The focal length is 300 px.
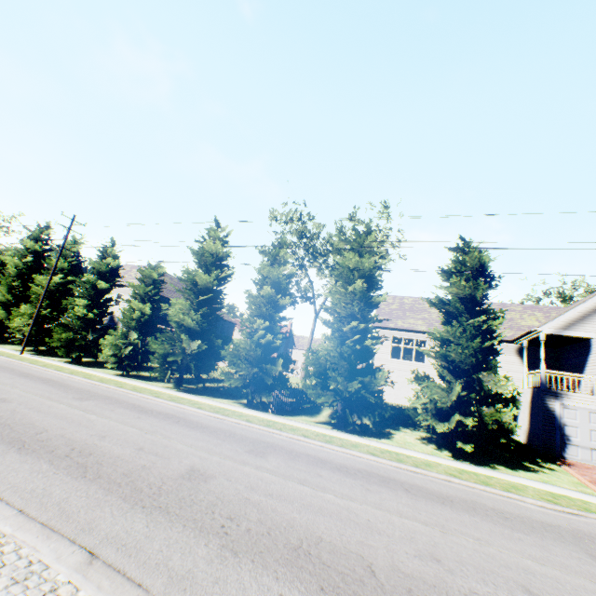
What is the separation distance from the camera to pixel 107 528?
13.6 ft

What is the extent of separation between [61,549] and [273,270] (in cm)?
1561

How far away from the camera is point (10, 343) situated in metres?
27.9

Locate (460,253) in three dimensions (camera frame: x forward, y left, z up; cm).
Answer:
(1562, -852, 232)

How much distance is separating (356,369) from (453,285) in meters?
6.41

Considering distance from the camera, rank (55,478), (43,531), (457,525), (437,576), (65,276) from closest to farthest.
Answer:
(43,531)
(437,576)
(55,478)
(457,525)
(65,276)

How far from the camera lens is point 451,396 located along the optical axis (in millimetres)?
13289

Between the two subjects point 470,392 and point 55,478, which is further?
point 470,392

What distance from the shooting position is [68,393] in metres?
12.5

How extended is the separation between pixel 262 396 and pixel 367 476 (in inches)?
357

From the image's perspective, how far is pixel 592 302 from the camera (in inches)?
669

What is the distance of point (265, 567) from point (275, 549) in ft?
1.44

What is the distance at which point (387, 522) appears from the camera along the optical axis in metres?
5.85

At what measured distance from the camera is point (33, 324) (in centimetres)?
2333

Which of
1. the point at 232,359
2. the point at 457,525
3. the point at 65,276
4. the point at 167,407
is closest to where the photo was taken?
the point at 457,525

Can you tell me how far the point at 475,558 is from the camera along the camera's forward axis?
5105mm

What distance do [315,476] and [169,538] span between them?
446 centimetres

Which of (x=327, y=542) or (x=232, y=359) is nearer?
(x=327, y=542)

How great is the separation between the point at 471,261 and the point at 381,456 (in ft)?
33.6

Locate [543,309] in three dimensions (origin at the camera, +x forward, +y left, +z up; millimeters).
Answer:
(26031, -21435, -1017)

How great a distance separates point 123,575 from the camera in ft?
11.0

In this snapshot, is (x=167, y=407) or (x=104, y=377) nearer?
(x=167, y=407)

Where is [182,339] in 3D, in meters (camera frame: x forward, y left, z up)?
(20.14, 7.84, -2.80)
